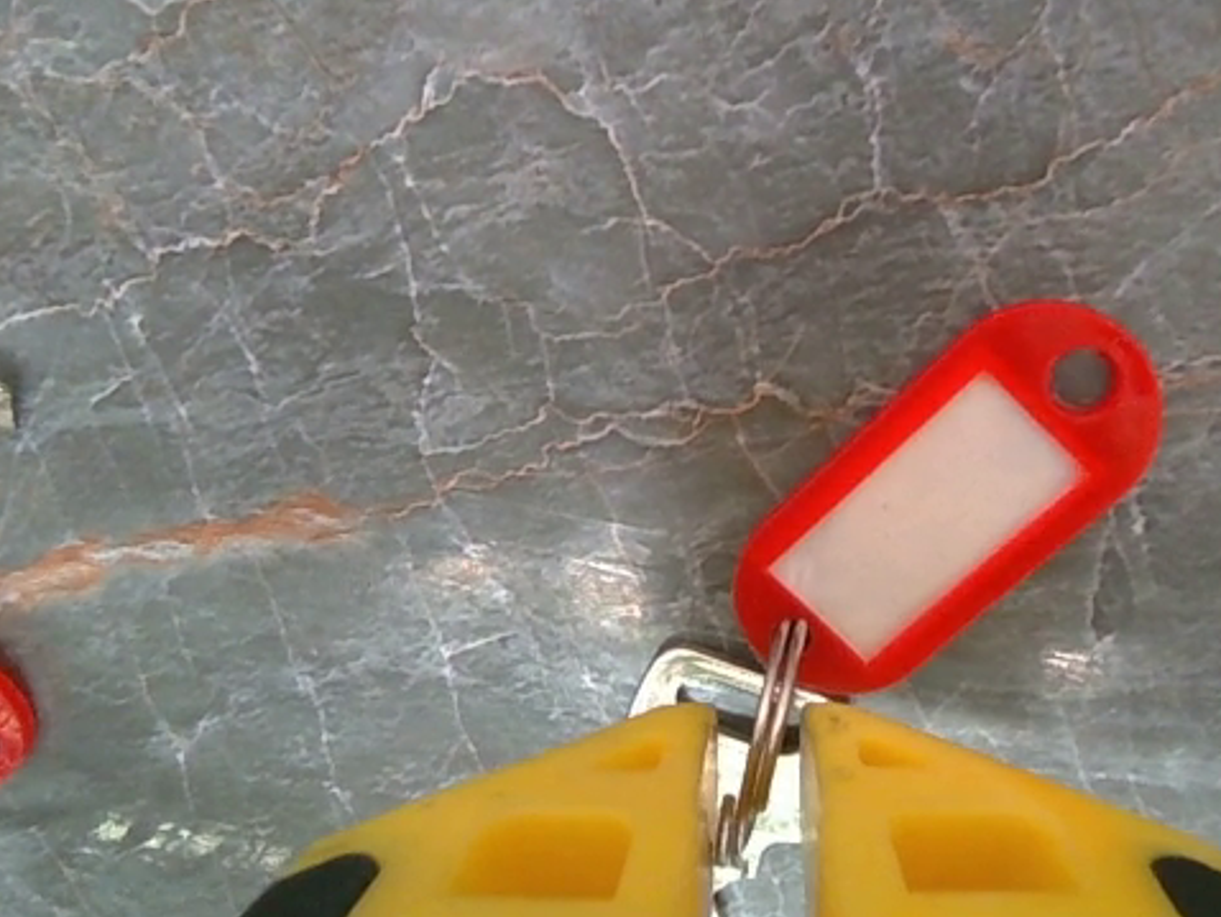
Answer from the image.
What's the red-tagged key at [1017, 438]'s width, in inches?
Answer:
0.8in
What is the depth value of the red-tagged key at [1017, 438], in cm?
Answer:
9.4cm
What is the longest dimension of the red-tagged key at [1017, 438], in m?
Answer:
0.042m
